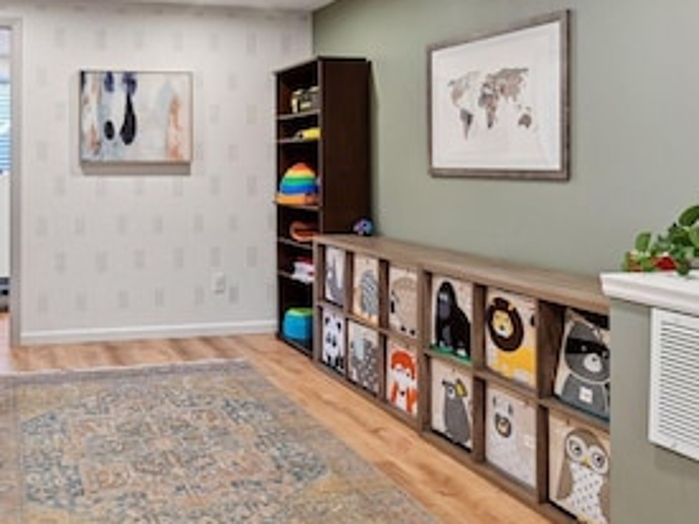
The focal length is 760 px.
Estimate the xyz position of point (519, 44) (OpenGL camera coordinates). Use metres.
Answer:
(0.73, 0.98, -3.52)

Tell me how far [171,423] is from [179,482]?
634 mm

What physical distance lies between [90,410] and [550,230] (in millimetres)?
2244

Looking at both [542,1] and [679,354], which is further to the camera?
[542,1]

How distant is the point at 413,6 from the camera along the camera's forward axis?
14.1ft

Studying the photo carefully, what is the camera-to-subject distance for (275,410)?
12.3 feet

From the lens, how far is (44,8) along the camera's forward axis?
15.0 ft

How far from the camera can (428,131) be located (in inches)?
166

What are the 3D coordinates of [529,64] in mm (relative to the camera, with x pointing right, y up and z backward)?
(757, 872, -3475)

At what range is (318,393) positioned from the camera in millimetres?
4163

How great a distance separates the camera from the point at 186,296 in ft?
17.1

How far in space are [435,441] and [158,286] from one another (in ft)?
7.83

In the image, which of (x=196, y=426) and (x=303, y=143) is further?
(x=303, y=143)

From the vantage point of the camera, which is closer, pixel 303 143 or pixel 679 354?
pixel 679 354

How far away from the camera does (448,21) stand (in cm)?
400

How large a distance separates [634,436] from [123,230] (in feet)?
11.5

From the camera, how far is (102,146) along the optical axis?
4.83 metres

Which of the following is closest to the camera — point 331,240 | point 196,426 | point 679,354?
point 679,354

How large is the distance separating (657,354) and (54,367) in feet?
10.7

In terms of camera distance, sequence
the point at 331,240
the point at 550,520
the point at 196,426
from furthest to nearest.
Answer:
the point at 331,240 > the point at 196,426 > the point at 550,520

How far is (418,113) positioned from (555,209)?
1.19 m

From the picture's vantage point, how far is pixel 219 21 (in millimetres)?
5117

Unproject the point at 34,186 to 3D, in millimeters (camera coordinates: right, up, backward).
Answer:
(-2081, 485, -4679)
